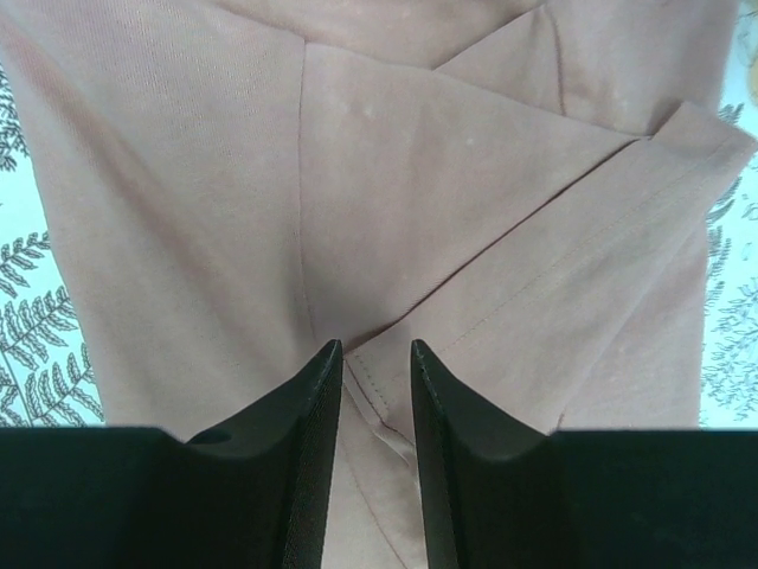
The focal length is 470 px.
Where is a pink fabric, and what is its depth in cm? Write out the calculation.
Location: (486, 178)
Opposite edges: (68, 284), (702, 284)
Apparent size = 702 − 68 = 634 px
True size ≈ 23.5 cm
Depth = focal length × true size ÷ apparent size = 470 × 23.5 ÷ 634 = 17.4 cm
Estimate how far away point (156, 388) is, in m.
0.16
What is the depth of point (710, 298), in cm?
20.3
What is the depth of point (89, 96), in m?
0.13
